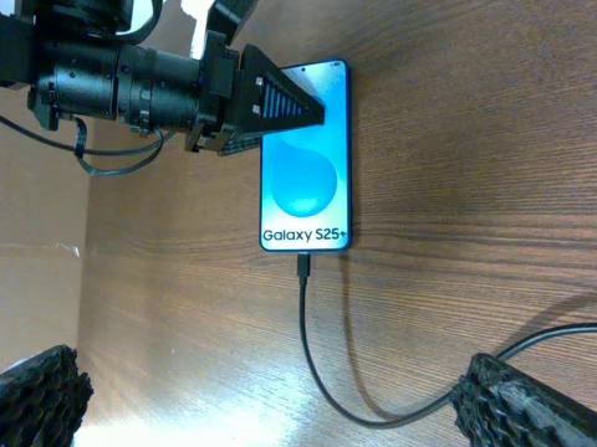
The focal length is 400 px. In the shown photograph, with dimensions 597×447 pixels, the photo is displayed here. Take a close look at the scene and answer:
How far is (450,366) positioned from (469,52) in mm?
200

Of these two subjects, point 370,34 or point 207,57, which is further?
point 370,34

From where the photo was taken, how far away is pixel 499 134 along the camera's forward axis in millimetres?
246

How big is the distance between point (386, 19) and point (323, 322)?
0.246 meters

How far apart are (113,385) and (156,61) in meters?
0.613

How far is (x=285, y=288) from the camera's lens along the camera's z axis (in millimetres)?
373

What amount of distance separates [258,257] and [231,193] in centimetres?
9.0

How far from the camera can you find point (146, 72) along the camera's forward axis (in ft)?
0.859

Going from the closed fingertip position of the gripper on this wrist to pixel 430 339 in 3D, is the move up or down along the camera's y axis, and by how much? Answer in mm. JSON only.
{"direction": "down", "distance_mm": 41}

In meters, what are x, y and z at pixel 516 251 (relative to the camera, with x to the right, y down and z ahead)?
(0.122, 0.016, 0.233)

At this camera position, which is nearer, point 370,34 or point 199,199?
point 370,34

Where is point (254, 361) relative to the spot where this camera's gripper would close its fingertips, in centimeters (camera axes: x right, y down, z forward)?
(-3.8, 10.3, 30.4)

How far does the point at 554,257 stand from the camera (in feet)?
0.722

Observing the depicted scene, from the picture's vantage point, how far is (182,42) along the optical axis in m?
0.589

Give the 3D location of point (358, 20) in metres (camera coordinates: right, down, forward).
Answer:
(0.050, -0.169, 0.336)

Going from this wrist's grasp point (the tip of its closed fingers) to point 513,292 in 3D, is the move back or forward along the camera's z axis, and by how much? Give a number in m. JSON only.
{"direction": "forward", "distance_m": 0.138}

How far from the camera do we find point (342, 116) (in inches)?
12.84

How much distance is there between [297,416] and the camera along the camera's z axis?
348mm

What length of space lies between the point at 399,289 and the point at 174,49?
51.9cm

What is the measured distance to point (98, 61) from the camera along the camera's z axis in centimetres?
25.1

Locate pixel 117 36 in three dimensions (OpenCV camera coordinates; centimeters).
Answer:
(-12.3, -12.7, 26.5)

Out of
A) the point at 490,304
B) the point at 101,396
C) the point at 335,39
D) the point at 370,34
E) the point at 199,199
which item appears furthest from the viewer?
the point at 101,396

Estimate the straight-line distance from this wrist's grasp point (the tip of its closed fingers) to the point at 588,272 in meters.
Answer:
0.189

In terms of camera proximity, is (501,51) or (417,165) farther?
(417,165)

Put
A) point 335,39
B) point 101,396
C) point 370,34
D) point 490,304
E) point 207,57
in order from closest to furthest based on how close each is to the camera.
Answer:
point 490,304, point 207,57, point 370,34, point 335,39, point 101,396

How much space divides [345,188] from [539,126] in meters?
0.134

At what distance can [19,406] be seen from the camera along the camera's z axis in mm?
70
